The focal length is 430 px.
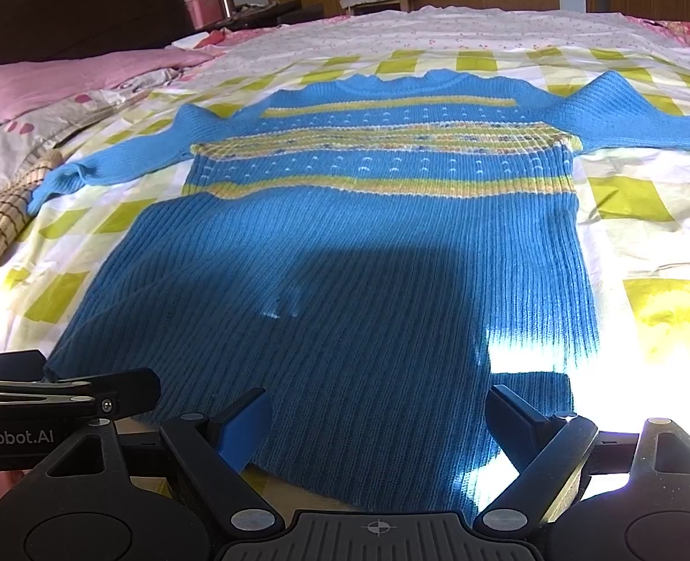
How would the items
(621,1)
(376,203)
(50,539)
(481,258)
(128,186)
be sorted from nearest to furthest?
(50,539) < (481,258) < (376,203) < (128,186) < (621,1)

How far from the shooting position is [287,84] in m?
0.573

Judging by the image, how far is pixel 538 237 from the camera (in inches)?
8.98

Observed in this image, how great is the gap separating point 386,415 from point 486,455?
0.145 ft

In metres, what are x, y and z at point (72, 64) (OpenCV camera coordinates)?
(-0.762, -0.591, 0.902)

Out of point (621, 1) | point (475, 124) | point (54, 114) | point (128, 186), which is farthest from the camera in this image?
point (621, 1)

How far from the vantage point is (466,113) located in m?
0.371

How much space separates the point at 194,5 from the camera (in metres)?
1.435

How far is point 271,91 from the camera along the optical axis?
0.560 meters

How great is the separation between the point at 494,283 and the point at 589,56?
555mm

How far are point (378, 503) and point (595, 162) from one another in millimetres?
291

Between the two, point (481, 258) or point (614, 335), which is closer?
point (614, 335)

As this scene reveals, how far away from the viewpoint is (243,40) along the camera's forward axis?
4.232 ft

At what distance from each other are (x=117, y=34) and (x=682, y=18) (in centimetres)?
314.9

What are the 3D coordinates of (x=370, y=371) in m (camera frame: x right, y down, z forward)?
(0.011, 0.040, 0.187)

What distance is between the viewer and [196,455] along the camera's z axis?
0.244 feet

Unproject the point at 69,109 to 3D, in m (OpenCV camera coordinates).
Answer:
(-0.590, -0.360, 0.723)

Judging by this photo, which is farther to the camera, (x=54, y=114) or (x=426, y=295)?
(x=54, y=114)

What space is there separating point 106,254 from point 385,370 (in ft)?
0.918

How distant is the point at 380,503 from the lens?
0.475 ft

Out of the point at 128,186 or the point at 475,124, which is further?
the point at 128,186

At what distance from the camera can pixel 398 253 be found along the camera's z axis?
24.0 centimetres

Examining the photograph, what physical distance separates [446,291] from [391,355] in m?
0.047
